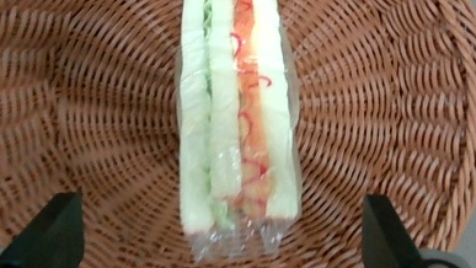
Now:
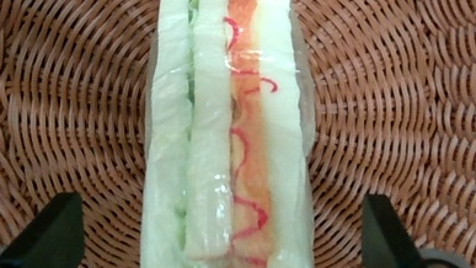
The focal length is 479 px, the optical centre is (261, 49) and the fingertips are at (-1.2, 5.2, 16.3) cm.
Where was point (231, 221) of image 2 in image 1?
[241, 172]
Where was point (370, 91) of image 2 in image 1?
[346, 87]
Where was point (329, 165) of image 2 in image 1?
[315, 147]
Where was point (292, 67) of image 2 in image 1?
[282, 67]
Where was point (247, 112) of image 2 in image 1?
[250, 100]
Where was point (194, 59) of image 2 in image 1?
[210, 64]
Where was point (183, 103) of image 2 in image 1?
[204, 95]
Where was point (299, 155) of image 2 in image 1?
[288, 128]
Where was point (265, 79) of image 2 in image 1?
[262, 77]
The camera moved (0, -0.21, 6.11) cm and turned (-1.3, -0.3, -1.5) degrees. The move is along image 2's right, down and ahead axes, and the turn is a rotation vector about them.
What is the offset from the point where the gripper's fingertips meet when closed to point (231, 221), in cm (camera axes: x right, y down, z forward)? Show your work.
In image 1: (241, 172)
Lens distortion: small
Corrected for the turn = (241, 172) rotated by (1.3, 0.3, 1.5) degrees = (241, 160)
Shift in y = 160 - 221 = -61 px
Pixels from centre = 160 - 49 = 111 px
Depth = (focal length * move down - pixels from centre * move ahead) / shift = (479 * (-0.21) - 111 * 6.11) / (-61) = (-100.59 - 678.21) / (-61) = -778.8 / (-61) = 12.8 cm
Right of the camera = (x - centre x) * depth / focal length = (231 - 261) * 12.8 / 479 = -0.8 cm
Down from the camera = (y - centre y) * depth / focal length = (221 - 49) * 12.8 / 479 = 4.6 cm
From the fingertips = (right, down, depth) - fingertips = (-0.8, 4.6, 12.8) - (-1.2, 5.2, 16.3) = (0.4, -0.6, -3.5) cm
Would the fingertips close on that exact spot? maybe
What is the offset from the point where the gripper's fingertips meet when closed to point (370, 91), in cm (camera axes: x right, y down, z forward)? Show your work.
In image 1: (346, 87)
Lens distortion: small
Corrected for the turn = (346, 87) rotated by (1.3, 0.3, 1.5) degrees = (348, 78)
Shift in x = 348 - 370 = -22 px
Pixels from centre = 348 - 261 = 87 px
Depth = (focal length * move right - pixels from centre * move ahead) / shift = (479 * 0 - 87 * 6.11) / (-22) = (0 - 531.57) / (-22) = -531.57 / (-22) = 24.2 cm
Right of the camera = (x - centre x) * depth / focal length = (370 - 261) * 24.2 / 479 = 5.5 cm
Down from the camera = (y - centre y) * depth / focal length = (91 - 49) * 24.2 / 479 = 2.1 cm
From the fingertips = (right, down, depth) - fingertips = (5.5, 2.1, 24.2) - (-1.2, 5.2, 16.3) = (6.7, -3.1, 7.9) cm
Would the fingertips close on that exact spot? no
